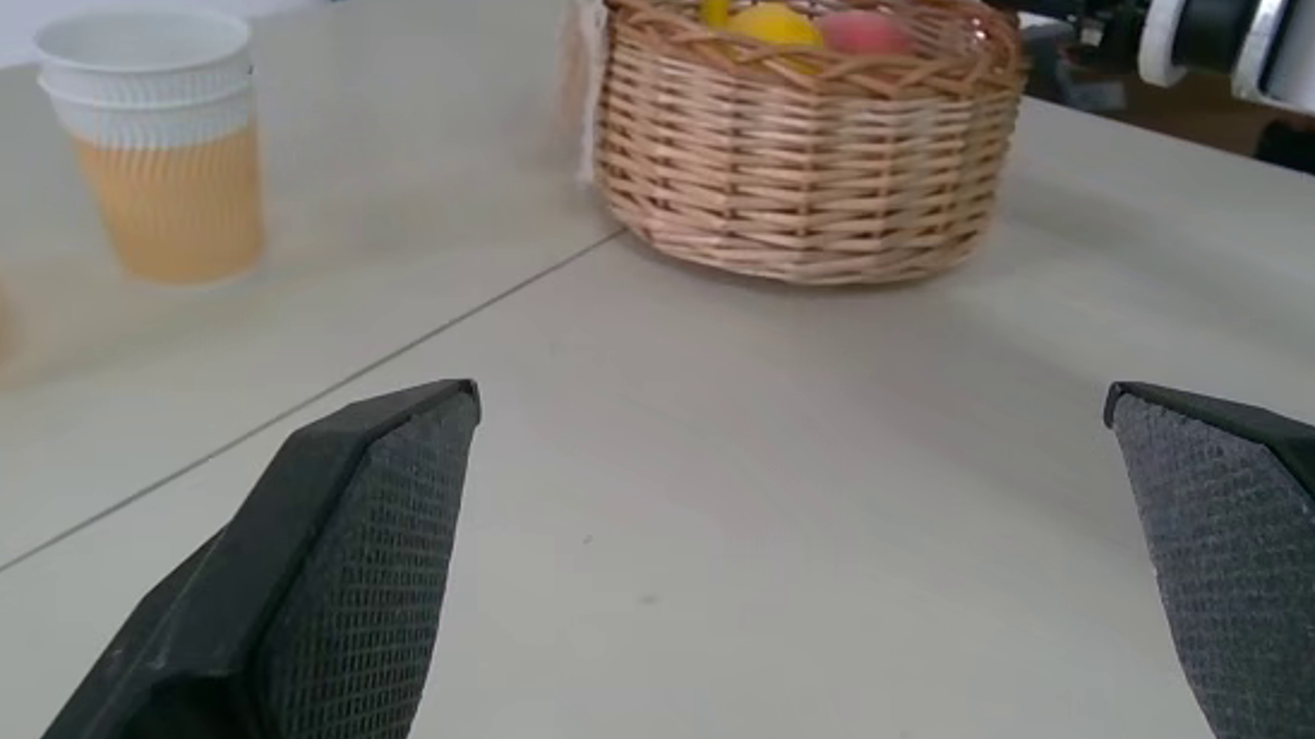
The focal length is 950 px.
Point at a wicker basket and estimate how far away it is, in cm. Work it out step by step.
Pixel: (800, 164)
Endpoints: (602, 98), (1007, 146)
Apparent size = sqrt((1007 - 602)^2 + (146 - 98)^2) = 408 px
Physical size: about 18.1 cm
Depth = focal length * physical size / apparent size = 950 * 18.1 / 408 = 42.1 cm
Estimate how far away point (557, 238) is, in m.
0.463
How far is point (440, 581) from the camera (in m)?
0.092
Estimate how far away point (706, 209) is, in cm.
41.0
